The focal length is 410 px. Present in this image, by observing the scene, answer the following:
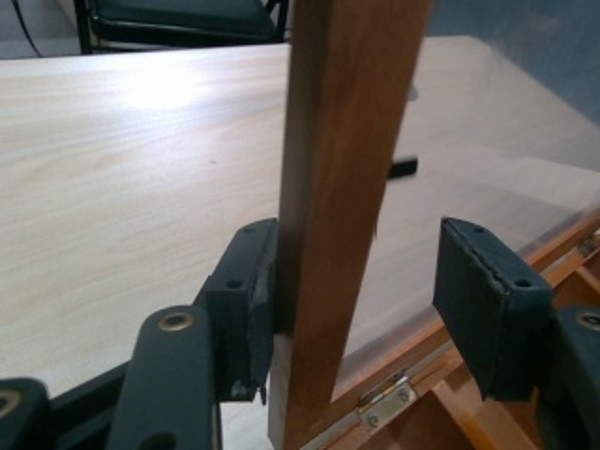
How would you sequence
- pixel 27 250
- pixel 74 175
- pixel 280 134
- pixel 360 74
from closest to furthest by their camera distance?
1. pixel 360 74
2. pixel 27 250
3. pixel 74 175
4. pixel 280 134

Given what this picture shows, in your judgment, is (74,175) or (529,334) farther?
(74,175)

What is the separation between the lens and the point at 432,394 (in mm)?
153

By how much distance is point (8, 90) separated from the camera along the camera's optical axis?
10.49 inches

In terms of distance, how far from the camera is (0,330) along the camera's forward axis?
0.177 metres

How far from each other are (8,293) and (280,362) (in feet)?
0.515

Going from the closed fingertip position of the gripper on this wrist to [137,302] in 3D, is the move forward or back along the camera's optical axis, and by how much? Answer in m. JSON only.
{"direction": "forward", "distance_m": 0.086}

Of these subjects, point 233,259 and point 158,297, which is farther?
point 158,297

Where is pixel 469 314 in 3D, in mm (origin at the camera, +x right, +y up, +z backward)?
(33, -17, -77)

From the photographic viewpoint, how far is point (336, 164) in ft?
0.200

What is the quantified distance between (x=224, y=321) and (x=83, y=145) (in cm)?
22.3

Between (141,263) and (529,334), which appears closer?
(529,334)

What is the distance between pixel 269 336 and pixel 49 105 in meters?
0.257

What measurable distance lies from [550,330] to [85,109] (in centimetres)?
29.2

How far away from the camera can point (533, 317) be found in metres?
0.063

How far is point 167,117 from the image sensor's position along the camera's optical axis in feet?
0.947

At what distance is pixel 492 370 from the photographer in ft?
0.228

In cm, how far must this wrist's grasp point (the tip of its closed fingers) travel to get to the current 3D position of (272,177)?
17.2

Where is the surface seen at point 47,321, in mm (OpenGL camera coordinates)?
(-111, -43, -184)

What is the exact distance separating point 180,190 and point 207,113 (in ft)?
0.262

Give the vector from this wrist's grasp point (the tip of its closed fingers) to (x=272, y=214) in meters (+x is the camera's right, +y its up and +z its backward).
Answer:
(-0.032, 0.014, -0.143)

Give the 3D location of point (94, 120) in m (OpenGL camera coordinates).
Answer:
(-0.132, 0.067, -0.268)

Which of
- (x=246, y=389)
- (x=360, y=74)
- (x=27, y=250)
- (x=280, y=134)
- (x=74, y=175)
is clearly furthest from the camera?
(x=280, y=134)

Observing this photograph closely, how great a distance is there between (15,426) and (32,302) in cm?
16.0

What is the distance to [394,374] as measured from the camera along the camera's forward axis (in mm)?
153

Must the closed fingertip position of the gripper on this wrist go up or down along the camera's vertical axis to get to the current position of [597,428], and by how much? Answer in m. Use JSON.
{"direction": "down", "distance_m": 0.018}

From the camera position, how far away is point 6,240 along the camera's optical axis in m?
0.203
